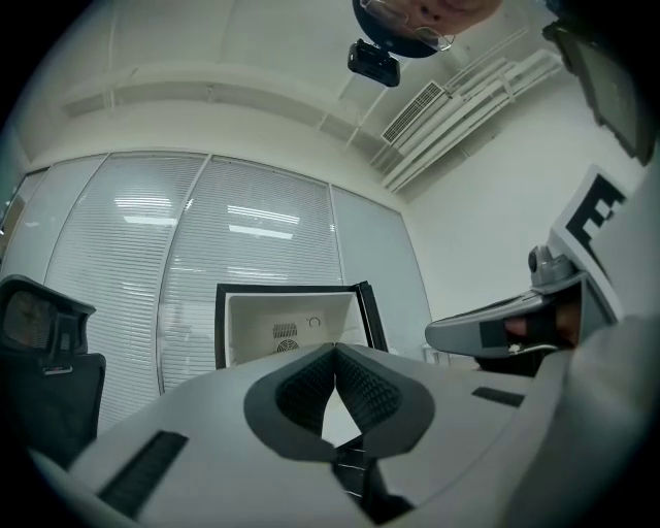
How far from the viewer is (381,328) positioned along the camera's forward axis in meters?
0.459

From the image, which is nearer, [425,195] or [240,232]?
[240,232]

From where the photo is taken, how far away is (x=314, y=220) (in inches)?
47.58

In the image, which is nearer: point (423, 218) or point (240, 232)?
point (240, 232)

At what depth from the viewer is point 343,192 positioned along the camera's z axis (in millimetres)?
1532

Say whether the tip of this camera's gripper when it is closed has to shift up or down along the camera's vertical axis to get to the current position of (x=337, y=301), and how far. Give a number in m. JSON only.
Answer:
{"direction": "down", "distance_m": 0.068}

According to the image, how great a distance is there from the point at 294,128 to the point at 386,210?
1.597 m

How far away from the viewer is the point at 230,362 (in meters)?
0.273

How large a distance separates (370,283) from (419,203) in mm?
1527

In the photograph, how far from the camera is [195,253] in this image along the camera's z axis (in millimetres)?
713

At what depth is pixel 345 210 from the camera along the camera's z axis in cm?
143.4

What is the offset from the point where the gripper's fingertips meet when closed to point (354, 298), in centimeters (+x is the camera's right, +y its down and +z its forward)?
(6.5, 5.6, 39.2)

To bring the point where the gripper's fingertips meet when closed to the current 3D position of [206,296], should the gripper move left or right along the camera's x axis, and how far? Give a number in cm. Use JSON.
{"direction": "left", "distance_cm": 66.1}

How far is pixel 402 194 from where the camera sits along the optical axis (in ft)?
7.265

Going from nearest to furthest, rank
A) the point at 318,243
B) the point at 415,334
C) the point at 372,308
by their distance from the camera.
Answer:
the point at 372,308 → the point at 318,243 → the point at 415,334

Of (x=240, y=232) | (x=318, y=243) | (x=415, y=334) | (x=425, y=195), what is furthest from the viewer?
(x=425, y=195)

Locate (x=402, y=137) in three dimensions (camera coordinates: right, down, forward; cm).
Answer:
(84.1, -152.7, 146.0)

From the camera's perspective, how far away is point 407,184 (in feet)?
7.088

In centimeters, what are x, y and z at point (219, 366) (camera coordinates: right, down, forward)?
(-23.5, 21.1, 24.9)

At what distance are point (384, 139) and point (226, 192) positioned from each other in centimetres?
177.8

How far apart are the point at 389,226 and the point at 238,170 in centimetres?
159.1

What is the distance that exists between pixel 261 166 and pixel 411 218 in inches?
76.33

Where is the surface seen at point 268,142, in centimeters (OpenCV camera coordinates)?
(-65.0, -126.0, 129.3)

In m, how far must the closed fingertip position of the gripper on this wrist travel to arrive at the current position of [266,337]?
0.495

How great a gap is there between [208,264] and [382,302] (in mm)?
1241

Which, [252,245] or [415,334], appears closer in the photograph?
[252,245]

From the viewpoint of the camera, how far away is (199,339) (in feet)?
1.930
